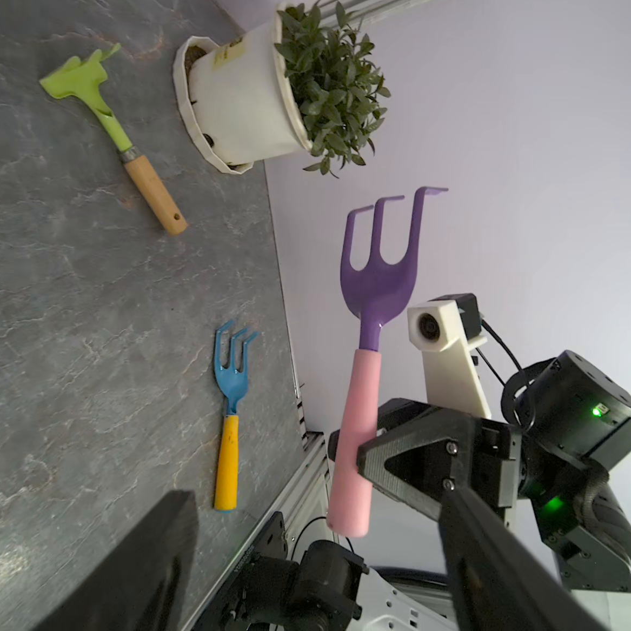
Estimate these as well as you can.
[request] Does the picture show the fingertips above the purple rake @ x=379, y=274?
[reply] No.
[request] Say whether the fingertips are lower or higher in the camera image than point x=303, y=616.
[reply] Higher.
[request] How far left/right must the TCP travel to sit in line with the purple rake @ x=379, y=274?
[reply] 4.0 centimetres to the right.
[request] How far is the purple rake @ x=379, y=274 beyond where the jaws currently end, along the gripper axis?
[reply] Approximately 13.8 centimetres.
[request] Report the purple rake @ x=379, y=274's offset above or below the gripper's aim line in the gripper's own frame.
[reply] 0.3 centimetres up.
